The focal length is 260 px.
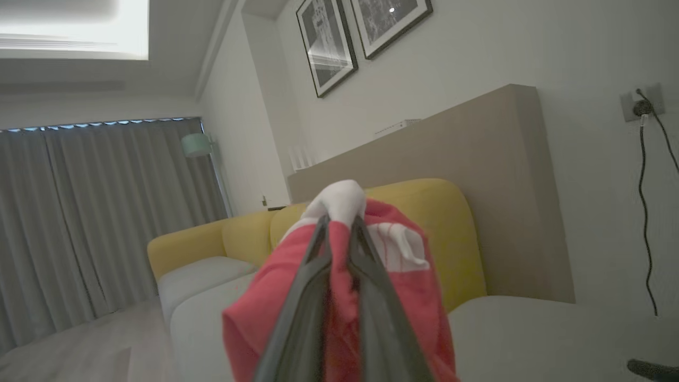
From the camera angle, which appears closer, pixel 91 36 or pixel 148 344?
pixel 148 344

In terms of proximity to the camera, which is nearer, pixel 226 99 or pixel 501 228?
pixel 501 228

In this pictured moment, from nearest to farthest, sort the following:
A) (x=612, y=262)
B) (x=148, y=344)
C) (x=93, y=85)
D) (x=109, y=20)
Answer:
(x=612, y=262) → (x=148, y=344) → (x=109, y=20) → (x=93, y=85)

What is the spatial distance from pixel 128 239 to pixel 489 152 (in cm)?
345.8

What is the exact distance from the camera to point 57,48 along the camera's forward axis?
1.961m

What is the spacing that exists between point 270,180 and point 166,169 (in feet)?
5.972

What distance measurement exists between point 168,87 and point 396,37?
2.896 meters

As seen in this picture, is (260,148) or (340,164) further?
(260,148)

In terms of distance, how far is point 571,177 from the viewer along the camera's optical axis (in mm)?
870

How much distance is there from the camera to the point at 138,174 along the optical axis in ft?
9.503

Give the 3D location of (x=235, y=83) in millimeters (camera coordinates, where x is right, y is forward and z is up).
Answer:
(-906, 2220, 1036)

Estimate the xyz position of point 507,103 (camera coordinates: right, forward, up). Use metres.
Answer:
(0.495, 0.753, 0.294)

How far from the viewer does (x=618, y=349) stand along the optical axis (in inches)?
14.74

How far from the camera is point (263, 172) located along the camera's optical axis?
218.5cm

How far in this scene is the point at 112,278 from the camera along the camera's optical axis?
2.647m

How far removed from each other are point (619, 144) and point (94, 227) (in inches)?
154.38

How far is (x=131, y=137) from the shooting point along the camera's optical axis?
9.502 feet

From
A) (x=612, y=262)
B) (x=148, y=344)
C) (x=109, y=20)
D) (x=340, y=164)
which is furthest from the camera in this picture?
(x=109, y=20)

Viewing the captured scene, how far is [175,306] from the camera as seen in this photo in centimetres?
132.8

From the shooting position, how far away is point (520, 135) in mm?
745

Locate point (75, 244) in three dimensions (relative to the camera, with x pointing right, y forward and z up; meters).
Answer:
(-2.680, 2.501, -0.418)

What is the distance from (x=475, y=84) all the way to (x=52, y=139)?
3.758 m

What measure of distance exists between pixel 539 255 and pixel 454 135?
18.34 inches
